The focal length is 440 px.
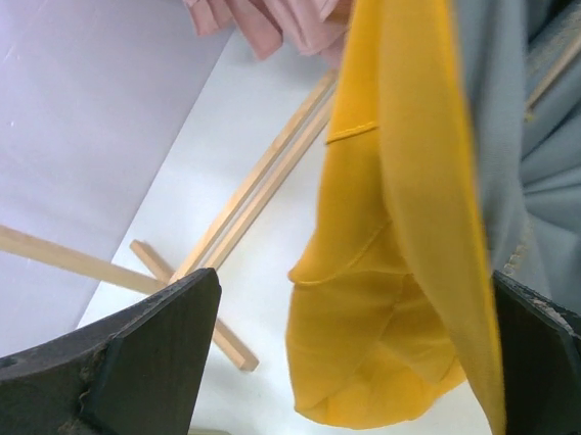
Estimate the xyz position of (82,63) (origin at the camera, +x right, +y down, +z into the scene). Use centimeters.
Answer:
(-26.4, -19.7, 60.6)

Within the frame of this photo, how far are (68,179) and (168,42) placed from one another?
24.3 centimetres

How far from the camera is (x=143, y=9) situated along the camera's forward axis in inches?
25.35

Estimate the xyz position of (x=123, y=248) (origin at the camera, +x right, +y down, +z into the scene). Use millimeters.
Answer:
(-242, 46, 686)

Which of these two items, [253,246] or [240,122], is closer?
[253,246]

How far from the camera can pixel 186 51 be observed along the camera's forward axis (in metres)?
0.706

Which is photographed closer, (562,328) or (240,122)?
(562,328)

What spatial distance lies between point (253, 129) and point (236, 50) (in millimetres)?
179

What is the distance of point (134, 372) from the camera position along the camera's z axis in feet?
0.313

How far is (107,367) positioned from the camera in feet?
0.281

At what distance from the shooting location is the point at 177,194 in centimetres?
66.8

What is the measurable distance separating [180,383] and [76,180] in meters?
0.582

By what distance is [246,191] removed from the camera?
54.0cm

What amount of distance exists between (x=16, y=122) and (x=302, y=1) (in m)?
0.394

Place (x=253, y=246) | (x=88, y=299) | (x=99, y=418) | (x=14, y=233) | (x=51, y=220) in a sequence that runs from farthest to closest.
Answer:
1. (x=88, y=299)
2. (x=51, y=220)
3. (x=253, y=246)
4. (x=14, y=233)
5. (x=99, y=418)

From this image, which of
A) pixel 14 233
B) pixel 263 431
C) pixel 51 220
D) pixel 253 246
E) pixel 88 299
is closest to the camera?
pixel 14 233

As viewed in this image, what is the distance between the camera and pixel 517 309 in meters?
0.102

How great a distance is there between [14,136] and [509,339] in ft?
2.020

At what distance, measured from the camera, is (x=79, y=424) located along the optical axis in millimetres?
77

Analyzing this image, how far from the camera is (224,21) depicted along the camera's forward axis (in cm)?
44.5

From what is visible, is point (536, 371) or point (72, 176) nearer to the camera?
point (536, 371)

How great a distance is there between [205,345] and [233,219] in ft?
1.383

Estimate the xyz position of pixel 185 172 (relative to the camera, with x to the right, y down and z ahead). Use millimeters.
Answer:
(-151, -67, 679)
